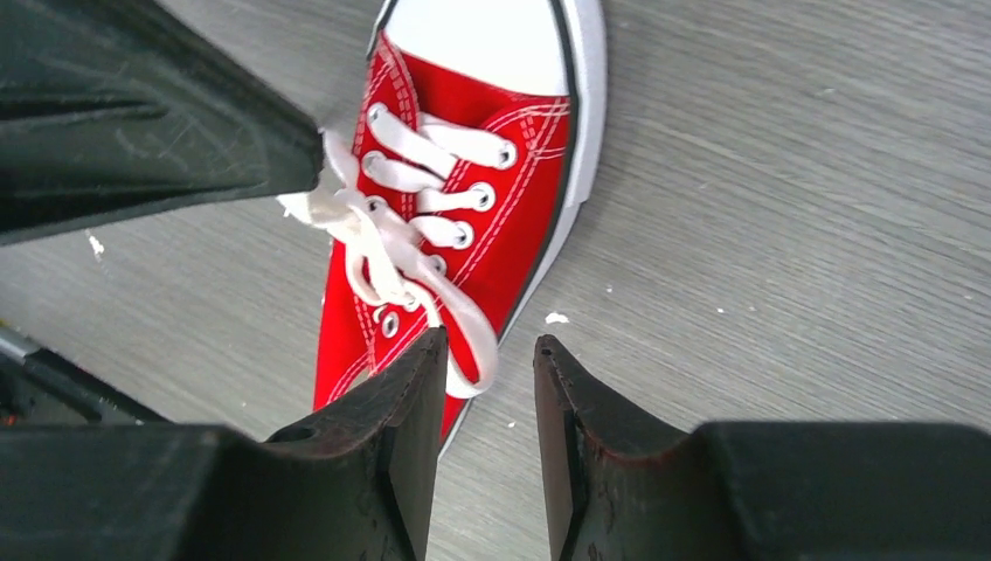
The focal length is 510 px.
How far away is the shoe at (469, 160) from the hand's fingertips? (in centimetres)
Roughly 6.3 centimetres.
